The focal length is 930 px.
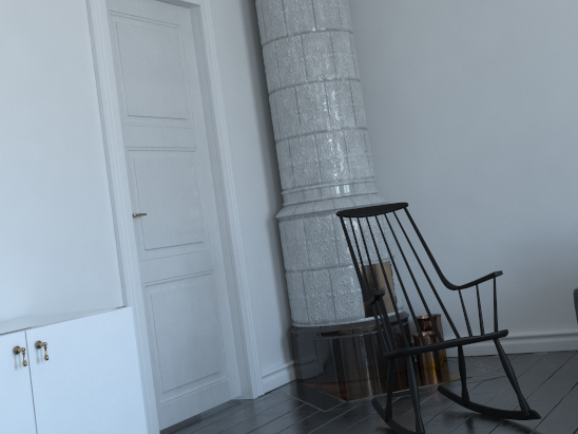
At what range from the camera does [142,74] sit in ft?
16.6

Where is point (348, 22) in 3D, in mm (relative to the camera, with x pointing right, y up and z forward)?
(383, 1244, 5897)

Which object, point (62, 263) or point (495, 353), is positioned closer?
point (62, 263)

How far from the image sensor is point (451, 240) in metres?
5.99

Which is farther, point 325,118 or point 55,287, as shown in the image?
point 325,118

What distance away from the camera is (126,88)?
4896 mm

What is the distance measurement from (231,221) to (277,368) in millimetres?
978

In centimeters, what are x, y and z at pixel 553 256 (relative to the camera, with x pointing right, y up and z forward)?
(159, -23, 570)

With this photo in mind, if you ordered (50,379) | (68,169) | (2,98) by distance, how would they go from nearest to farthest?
(50,379), (2,98), (68,169)

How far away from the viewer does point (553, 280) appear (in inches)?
225

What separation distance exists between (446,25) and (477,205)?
45.6 inches

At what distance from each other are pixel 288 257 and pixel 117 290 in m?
1.55

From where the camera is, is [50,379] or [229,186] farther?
[229,186]

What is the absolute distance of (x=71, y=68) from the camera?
444 cm

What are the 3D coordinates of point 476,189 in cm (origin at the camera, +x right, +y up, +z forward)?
(118, 18, 590)

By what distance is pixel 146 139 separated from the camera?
5001 millimetres

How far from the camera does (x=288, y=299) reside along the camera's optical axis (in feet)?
19.9

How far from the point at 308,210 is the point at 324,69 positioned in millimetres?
883

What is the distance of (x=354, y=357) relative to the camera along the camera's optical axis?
5625mm

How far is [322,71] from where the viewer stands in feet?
18.8

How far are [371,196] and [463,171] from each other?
632mm

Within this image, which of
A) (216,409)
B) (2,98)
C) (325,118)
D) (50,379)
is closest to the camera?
(50,379)

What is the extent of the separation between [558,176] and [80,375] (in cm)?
336
